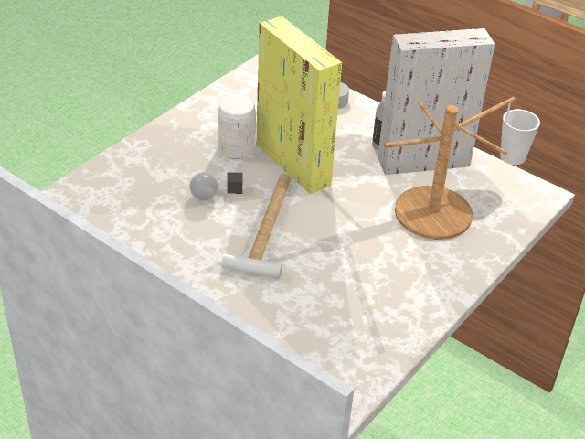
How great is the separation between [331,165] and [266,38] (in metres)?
0.284

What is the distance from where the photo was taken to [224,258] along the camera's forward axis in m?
1.898

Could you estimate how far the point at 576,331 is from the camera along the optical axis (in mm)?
3062

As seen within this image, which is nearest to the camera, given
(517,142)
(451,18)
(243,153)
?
(517,142)

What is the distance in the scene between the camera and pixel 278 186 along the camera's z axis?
2063 mm

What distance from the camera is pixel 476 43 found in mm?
1973

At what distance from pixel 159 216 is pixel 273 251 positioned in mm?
244

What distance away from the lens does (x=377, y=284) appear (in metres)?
1.899

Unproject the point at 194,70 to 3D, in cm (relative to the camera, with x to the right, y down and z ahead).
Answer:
(-38.7, -58.4, 401.9)

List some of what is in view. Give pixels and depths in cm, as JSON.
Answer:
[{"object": "jar", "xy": [236, 126], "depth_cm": 209.9}, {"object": "cup", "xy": [518, 135], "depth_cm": 197.1}]

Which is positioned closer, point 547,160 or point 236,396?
point 236,396

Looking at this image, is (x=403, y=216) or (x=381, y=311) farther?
(x=403, y=216)

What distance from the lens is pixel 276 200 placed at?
6.650ft

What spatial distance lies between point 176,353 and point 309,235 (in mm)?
378

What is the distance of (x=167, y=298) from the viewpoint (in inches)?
66.78

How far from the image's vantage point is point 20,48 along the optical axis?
13.394ft

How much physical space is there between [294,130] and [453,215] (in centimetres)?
35.9

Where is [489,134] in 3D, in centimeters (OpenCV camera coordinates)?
(49.0, -21.0, 254.3)
